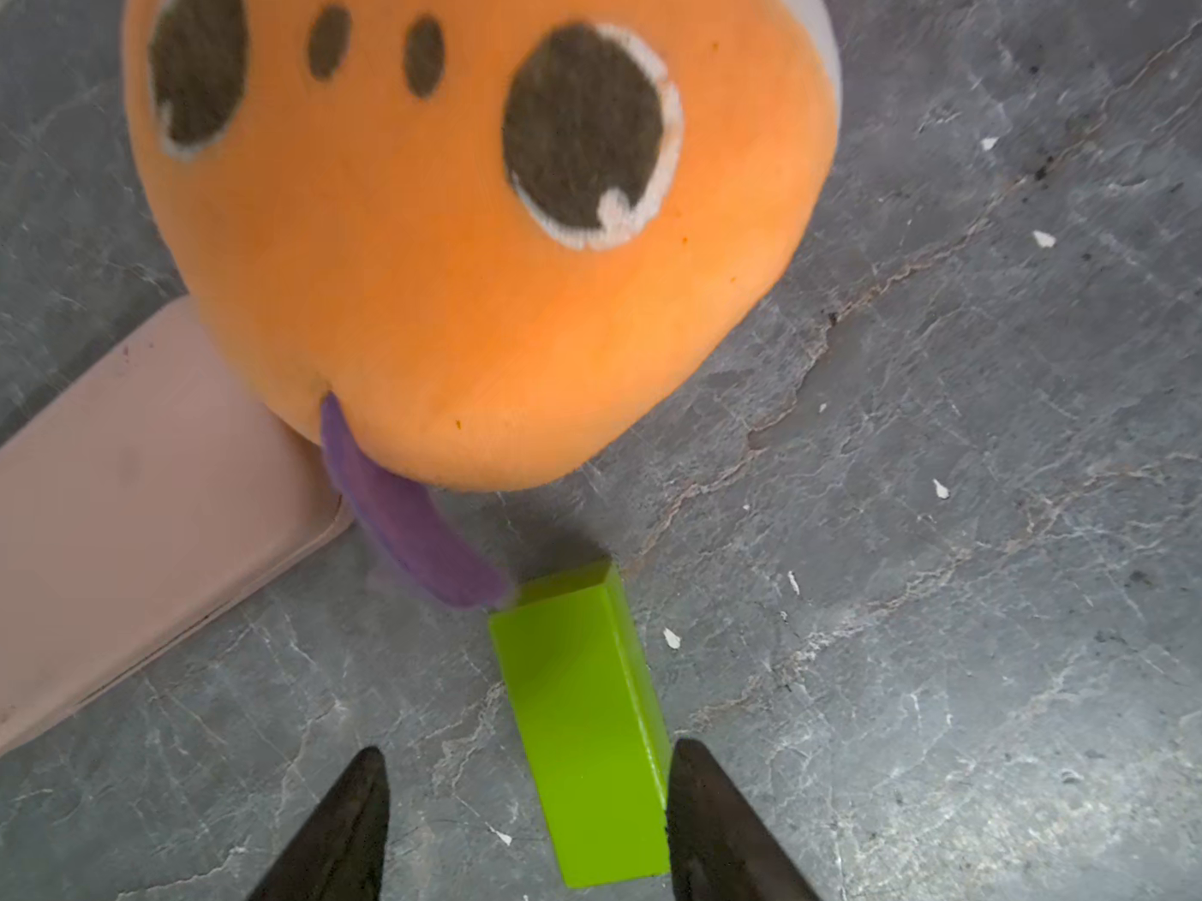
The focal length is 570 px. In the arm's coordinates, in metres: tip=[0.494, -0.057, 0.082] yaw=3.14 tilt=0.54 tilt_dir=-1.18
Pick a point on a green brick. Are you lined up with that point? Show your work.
Green brick: at (572, 733)
Going straight down, the gripper lands at: (559, 709)
Error right in the picture ≈ 0.002 m
Error up in the picture ≈ -0.005 m
Picture right, in the arm's axes = (cos(yaw), sin(yaw)) = (cos(3.14), sin(3.14)) = (-1.000, 0.002)
Picture up, in the arm's axes = (-sin(yaw), cos(yaw)) = (-0.002, -1.000)
Move = error right · picture right + error up · picture up = 0.002 · (-1.000, 0.002) + (-0.005) · (-0.002, -1.000) = (-0.002, 0.005) m
Target = tip + move = (0.494, -0.057) + (-0.002, 0.005) = (0.492, -0.052) m
Distance to move = √((-0.002)² + 0.005²) = 0.005 m
Lined up (within 0.02 m)? 0.005 < 0.02, so yes
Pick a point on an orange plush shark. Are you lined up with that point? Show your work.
Orange plush shark: at (473, 233)
Going straight down, the gripper lands at: (559, 709)
Error right in the picture ≈ -0.001 m
Error up in the picture ≈ 0.077 m
Picture right, in the arm's axes = (cos(yaw), sin(yaw)) = (cos(3.14), sin(3.14)) = (-1.000, 0.002)
Picture up, in the arm's axes = (-sin(yaw), cos(yaw)) = (-0.002, -1.000)
Move = error right · picture right + error up · picture up = -0.001 · (-1.000, 0.002) + 0.077 · (-0.002, -1.000) = (0.001, -0.077) m
Target = tip + move = (0.494, -0.057) + (0.001, -0.077) = (0.495, -0.134) m
Distance to move = √(0.001² + (-0.077)²) = 0.077 m
Lined up (within 0.02 m)? 0.077 ≥ 0.02, so no
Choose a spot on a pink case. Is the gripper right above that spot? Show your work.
Pink case: at (90, 538)
Going straight down, the gripper lands at: (559, 709)
Error right in the picture ≈ -0.127 m
Error up in the picture ≈ 0.033 m
Picture right, in the arm's axes = (cos(yaw), sin(yaw)) = (cos(3.14), sin(3.14)) = (-1.000, 0.002)
Picture up, in the arm's axes = (-sin(yaw), cos(yaw)) = (-0.002, -1.000)
Move = error right · picture right + error up · picture up = -0.127 · (-1.000, 0.002) + 0.033 · (-0.002, -1.000) = (0.127, -0.033) m
Target = tip + move = (0.494, -0.057) + (0.127, -0.033) = (0.621, -0.090) m
Distance to move = √(0.127² + (-0.033)²) = 0.131 m
Lined up (within 0.02 m)? 0.131 ≥ 0.02, so no
